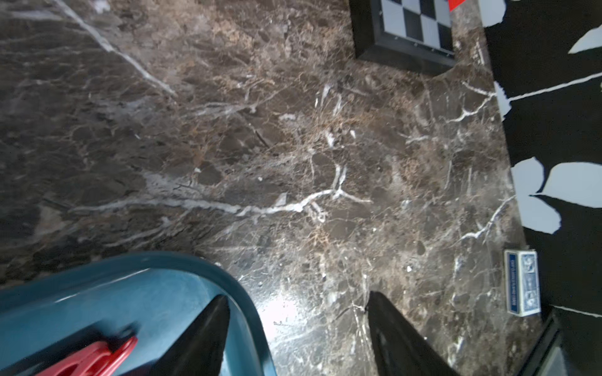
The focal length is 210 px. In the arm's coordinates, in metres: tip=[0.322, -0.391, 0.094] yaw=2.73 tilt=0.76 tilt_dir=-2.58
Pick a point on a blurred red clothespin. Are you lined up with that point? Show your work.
Blurred red clothespin: at (94, 357)
Spot straight below the gripper: (250, 266)
Offset right in the picture ≈ -0.083 m
Offset up in the picture ≈ -0.030 m
Picture right, in the arm's axes = (cos(yaw), sin(yaw)) = (cos(2.73), sin(2.73)) = (-0.916, 0.400)
Picture up, in the arm's axes = (-sin(yaw), cos(yaw)) = (-0.400, -0.916)
Move = offset right × picture right + offset up × picture up = -0.083 × (-0.916, 0.400) + (-0.030) × (-0.400, -0.916) = (0.088, -0.006) m
Target = tip + move = (0.322, -0.391) + (0.088, -0.006) = (0.410, -0.397) m
Length of the move = √(0.088² + (-0.006)²) = 0.088 m
Lined up (within 0.02 m)? 0.088 ≥ 0.02, so no
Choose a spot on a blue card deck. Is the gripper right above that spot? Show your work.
Blue card deck: at (523, 283)
Spot straight below the gripper: (250, 266)
Offset right in the picture ≈ 0.427 m
Offset up in the picture ≈ -0.067 m
Picture right, in the arm's axes = (cos(yaw), sin(yaw)) = (cos(2.73), sin(2.73)) = (-0.916, 0.400)
Picture up, in the arm's axes = (-sin(yaw), cos(yaw)) = (-0.400, -0.916)
Move = offset right × picture right + offset up × picture up = 0.427 × (-0.916, 0.400) + (-0.067) × (-0.400, -0.916) = (-0.364, 0.232) m
Target = tip + move = (0.322, -0.391) + (-0.364, 0.232) = (-0.042, -0.159) m
Length of the move = √((-0.364)² + 0.232²) = 0.432 m
Lined up (within 0.02 m)? 0.432 ≥ 0.02, so no
